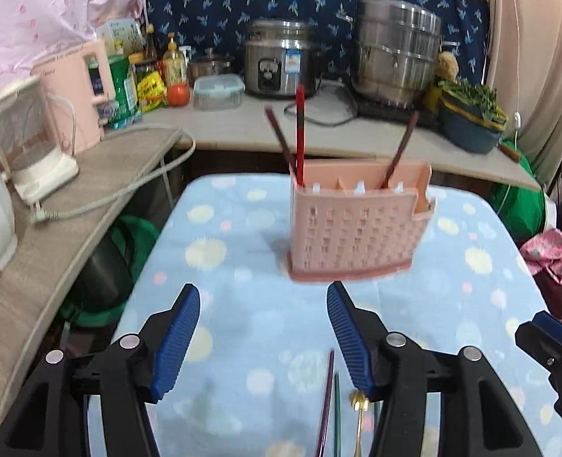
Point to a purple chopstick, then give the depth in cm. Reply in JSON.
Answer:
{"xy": [324, 422], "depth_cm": 22.9}

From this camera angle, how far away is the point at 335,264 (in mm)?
348

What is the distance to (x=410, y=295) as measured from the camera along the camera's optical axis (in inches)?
13.51

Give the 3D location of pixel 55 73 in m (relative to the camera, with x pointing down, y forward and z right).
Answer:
(-0.319, 0.354, -0.465)

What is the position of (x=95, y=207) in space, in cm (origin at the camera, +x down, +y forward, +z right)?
(-2.9, 35.6, -28.7)

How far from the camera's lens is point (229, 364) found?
10.88 inches

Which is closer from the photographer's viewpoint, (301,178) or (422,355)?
(422,355)

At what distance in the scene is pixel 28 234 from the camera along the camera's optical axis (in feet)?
0.98

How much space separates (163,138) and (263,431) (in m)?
0.56

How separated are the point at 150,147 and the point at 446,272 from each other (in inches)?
23.35

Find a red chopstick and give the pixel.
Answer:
(300, 135)

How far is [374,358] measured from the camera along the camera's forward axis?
7.3cm

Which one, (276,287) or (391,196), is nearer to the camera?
(391,196)

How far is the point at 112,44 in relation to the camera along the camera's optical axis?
678 millimetres

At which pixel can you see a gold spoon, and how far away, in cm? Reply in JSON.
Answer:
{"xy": [358, 434], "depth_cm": 21.6}

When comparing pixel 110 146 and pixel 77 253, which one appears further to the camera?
pixel 110 146

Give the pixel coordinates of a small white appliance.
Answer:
(34,144)

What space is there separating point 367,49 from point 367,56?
0.95 inches

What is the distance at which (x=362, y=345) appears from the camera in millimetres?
79

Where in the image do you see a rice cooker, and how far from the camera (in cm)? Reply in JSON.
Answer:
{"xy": [281, 59], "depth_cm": 70.0}

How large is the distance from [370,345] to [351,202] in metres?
0.21

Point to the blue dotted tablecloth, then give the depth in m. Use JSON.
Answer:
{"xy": [243, 256], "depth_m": 0.396}

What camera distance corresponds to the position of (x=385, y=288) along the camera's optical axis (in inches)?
13.92
